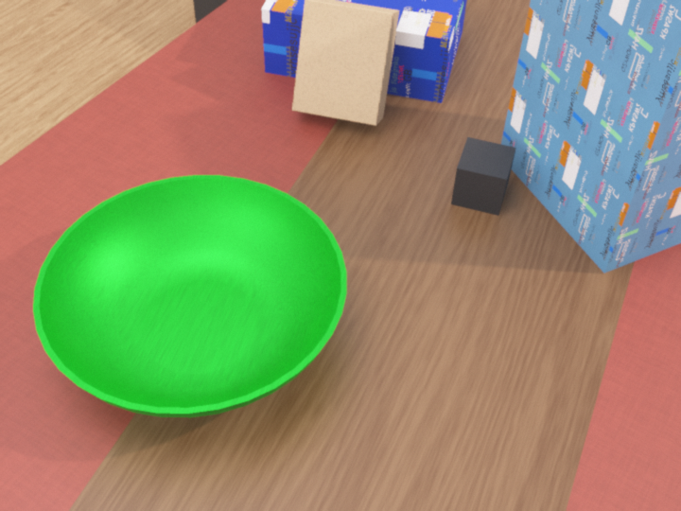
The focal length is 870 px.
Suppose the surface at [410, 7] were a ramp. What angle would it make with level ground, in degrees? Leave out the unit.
0

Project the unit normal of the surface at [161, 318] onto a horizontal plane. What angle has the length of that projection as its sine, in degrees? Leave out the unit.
0

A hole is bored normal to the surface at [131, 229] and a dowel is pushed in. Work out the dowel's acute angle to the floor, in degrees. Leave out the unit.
39

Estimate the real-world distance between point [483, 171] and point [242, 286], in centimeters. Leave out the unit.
15.7

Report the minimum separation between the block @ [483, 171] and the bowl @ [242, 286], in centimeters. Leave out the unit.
9.7

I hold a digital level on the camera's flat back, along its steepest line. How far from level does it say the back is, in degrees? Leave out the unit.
42

